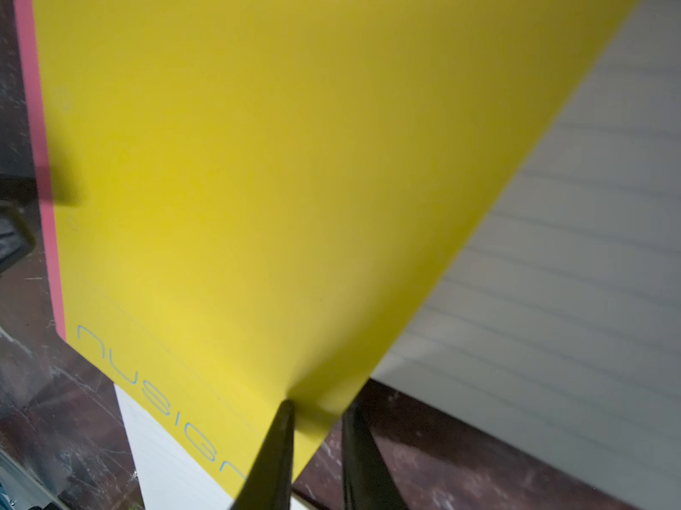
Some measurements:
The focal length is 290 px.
The forward offset of the yellow notebook cover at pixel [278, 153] from the gripper's fingertips along the gripper's axis is 0.7 cm.
Depth aside, aligning with the yellow notebook cover needs a move of 0.9 cm to the left and 7.7 cm up.
